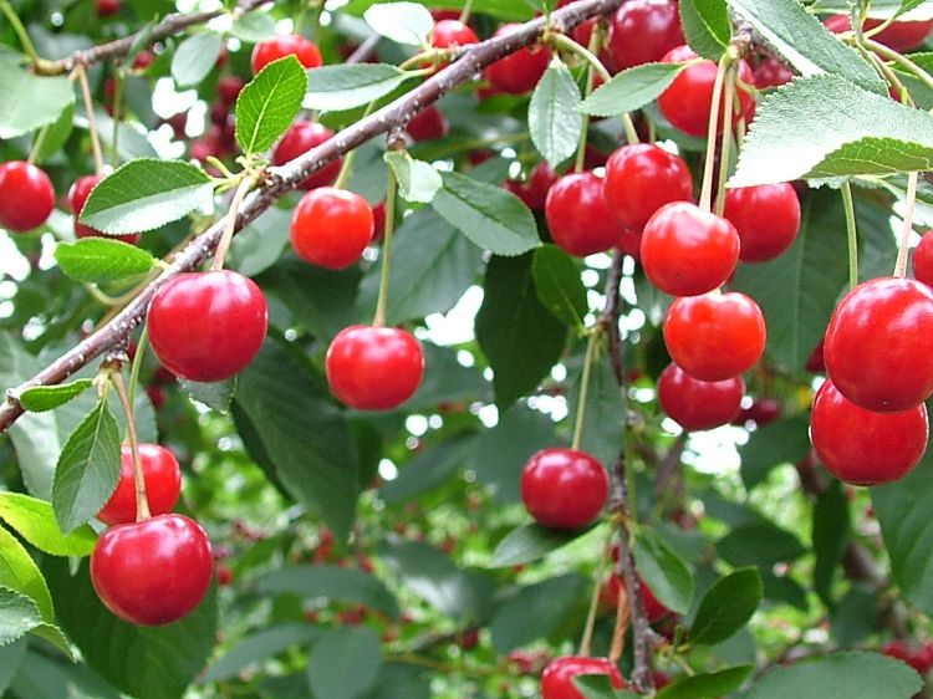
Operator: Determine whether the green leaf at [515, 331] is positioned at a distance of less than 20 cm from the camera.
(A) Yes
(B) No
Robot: B
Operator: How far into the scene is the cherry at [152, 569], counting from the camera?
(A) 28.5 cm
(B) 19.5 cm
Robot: A
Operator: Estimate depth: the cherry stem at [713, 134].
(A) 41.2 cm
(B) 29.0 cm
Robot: B
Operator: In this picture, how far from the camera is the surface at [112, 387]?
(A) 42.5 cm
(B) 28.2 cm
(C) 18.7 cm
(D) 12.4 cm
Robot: B
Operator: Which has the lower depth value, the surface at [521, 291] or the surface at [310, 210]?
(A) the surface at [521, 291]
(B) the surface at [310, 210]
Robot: B
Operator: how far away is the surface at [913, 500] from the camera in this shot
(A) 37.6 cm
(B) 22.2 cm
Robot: A
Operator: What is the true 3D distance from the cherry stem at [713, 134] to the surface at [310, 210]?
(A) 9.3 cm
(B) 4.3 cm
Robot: A
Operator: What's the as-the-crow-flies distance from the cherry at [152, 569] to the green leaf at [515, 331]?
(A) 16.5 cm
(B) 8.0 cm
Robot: A
